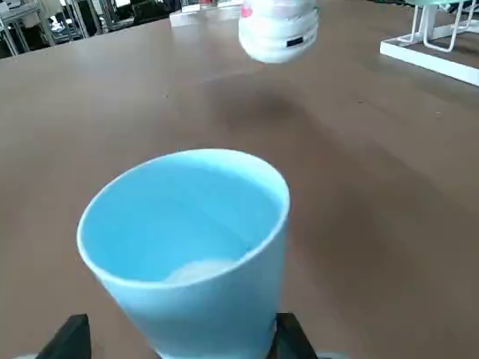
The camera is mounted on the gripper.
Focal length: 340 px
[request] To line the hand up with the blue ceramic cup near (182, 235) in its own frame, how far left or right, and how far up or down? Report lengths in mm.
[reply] Move 2 millimetres left and 35 millimetres up.
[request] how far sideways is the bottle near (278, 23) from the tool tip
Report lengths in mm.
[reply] It's 63 millimetres right.
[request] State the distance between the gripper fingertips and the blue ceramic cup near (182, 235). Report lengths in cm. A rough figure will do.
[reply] Around 4 centimetres, I'd say.
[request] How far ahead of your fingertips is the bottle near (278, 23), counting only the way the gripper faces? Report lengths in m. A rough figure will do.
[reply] The bottle near (278, 23): 0.12 metres.
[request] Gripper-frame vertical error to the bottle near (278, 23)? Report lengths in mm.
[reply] The gripper should go 171 millimetres up.
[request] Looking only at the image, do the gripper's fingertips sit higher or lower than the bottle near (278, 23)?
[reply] In the image, the gripper's fingertips appear lower than the bottle near (278, 23).
